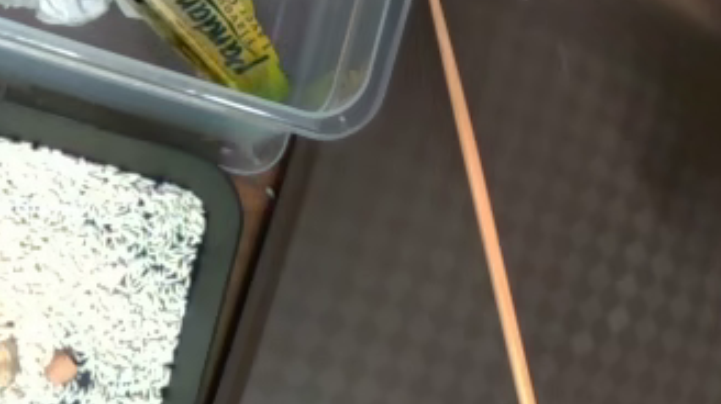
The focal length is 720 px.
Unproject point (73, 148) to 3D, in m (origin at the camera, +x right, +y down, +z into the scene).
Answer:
(-0.120, -0.023, 0.290)

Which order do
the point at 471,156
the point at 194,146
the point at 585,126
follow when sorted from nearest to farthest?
1. the point at 194,146
2. the point at 471,156
3. the point at 585,126

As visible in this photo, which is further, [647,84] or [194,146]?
[647,84]

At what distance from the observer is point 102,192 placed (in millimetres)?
294

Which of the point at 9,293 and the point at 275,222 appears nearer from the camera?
the point at 9,293

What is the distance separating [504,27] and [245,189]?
6.14 inches

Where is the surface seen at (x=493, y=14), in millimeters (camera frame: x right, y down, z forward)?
(64, -92, 369)

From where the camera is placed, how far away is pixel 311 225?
32.7 cm

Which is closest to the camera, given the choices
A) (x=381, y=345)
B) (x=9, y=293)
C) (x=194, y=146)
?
(x=9, y=293)

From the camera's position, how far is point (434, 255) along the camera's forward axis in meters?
0.348

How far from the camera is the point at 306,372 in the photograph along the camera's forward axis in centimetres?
32.0

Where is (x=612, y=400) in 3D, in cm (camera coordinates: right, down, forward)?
(13.0, 10.4, 37.7)

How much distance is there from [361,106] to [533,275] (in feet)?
0.582

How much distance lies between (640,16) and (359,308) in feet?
0.713

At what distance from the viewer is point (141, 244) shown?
298mm

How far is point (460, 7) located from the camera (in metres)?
0.363

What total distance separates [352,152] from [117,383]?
5.81 inches

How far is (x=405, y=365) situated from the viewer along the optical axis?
1.108 feet

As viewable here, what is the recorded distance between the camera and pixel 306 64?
31.7 cm

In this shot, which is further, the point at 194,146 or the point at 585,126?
the point at 585,126

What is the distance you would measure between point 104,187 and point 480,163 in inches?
7.04

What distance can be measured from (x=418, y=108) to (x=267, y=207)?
89 mm

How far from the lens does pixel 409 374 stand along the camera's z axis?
0.338 m
